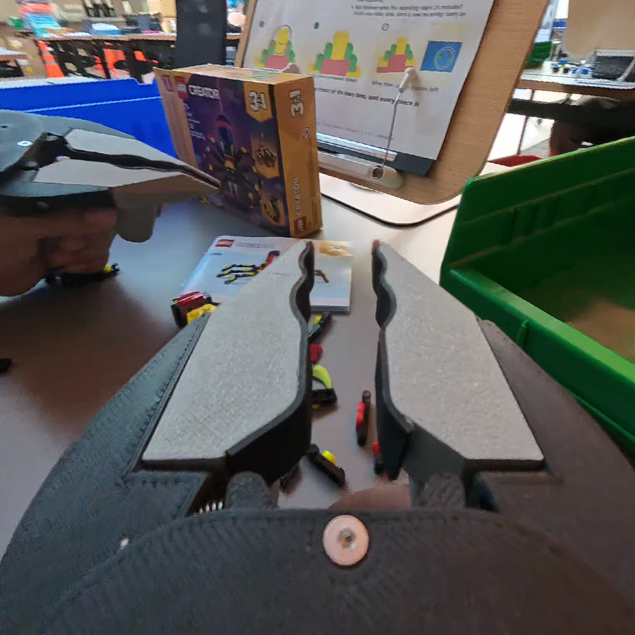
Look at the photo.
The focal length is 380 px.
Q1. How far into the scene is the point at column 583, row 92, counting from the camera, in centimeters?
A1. 114.9 centimeters

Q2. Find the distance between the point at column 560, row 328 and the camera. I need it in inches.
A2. 7.2 inches

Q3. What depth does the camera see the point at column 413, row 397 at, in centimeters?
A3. 7.5 centimeters

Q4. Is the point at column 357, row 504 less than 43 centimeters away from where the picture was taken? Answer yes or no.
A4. Yes

